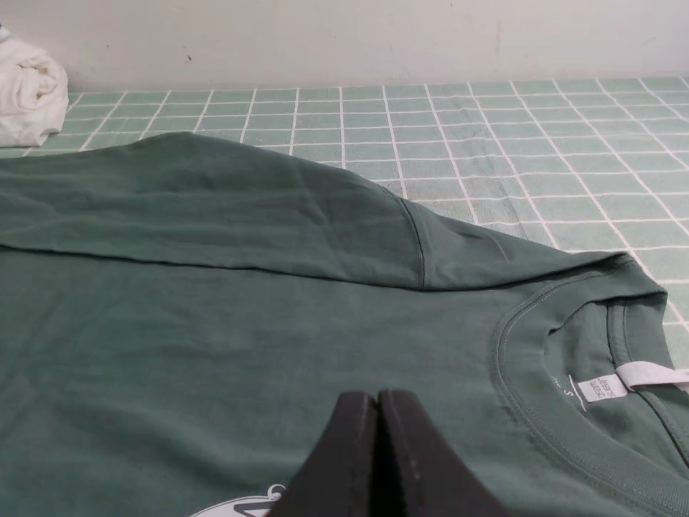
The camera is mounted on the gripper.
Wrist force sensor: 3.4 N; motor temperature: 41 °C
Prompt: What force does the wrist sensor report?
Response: 3.4 N

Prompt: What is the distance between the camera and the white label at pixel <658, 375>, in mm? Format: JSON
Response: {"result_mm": 332}

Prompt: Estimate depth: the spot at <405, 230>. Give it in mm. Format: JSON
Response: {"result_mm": 442}

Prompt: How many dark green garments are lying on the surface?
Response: One garment

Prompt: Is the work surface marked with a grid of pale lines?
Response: Yes, the work surface is marked with a grid of pale lines.

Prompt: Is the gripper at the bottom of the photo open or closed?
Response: The gripper is closed.

